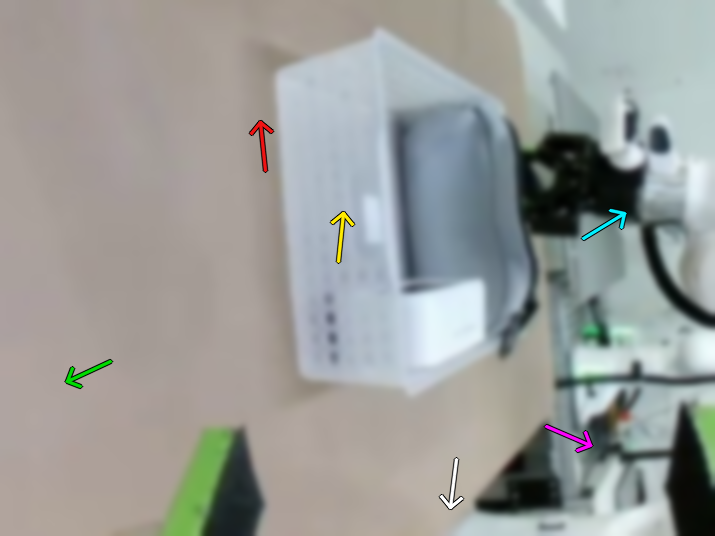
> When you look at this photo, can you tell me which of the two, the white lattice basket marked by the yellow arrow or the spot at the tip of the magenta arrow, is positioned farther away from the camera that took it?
The spot at the tip of the magenta arrow.
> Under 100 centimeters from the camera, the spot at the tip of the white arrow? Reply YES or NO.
YES.
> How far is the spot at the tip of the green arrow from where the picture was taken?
30.3 centimeters.
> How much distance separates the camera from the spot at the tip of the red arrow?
45.2 centimeters.
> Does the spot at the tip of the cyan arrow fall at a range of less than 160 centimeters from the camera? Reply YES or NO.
YES.
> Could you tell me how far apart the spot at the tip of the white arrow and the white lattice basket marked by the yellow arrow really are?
35.5 centimeters.
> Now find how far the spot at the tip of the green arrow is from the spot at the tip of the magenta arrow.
198.9 centimeters.
